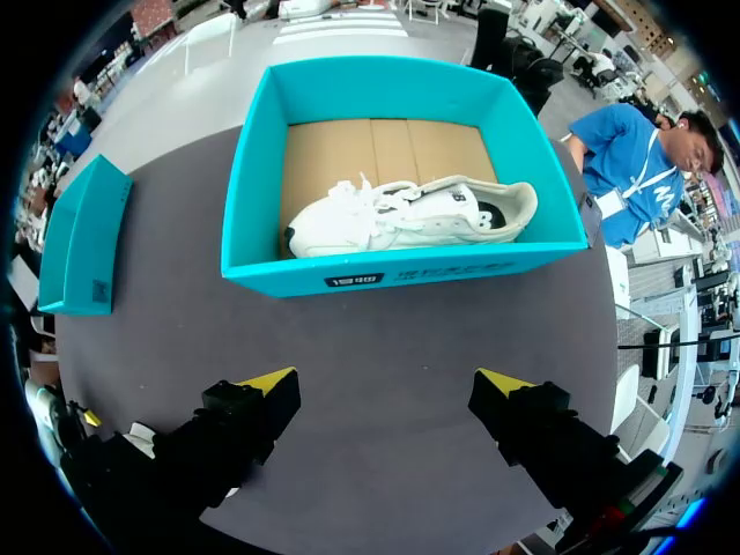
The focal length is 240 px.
Between the white sneaker at x=412, y=215 and the surface at x=579, y=197, what's closest to the camera?
=> The white sneaker at x=412, y=215
depth from camera for the surface at x=556, y=288
=> Approx. 35.1 centimeters
Depth estimate for the surface at x=229, y=276, please.
=> Approx. 15.7 centimeters
Which sits in front relative to the camera, the surface at x=216, y=348 or the surface at x=544, y=345?
=> The surface at x=216, y=348
Calculate the distance from the surface at x=556, y=288 to the white sneaker at x=412, y=215.
=> Approx. 30.7 centimeters
24 centimeters — is the surface at x=204, y=215 closer than that to the camera?
=> Nope
